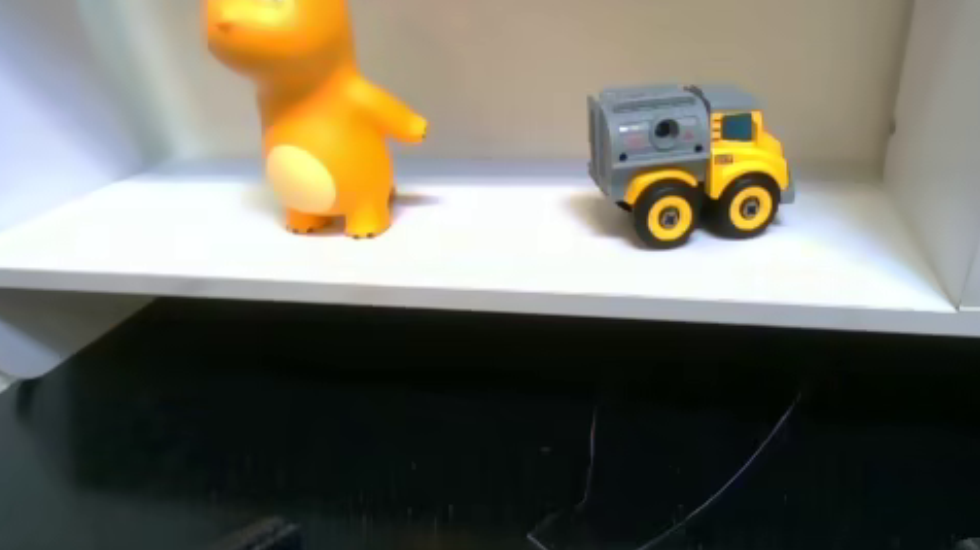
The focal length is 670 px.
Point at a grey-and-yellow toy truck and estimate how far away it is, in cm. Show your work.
Position in the image: (682, 145)
Edge pixels: (688, 88), (693, 232)
Apparent span = sqrt((693 - 688)**2 + (232 - 88)**2) = 144 px
True span ~ 6.7 cm
Distance = focal length * true span / apparent span = 670 * 6.7 / 144 = 31.2 cm
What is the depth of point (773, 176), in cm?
32.8
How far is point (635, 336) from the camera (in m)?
0.44
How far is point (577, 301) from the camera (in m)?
0.30
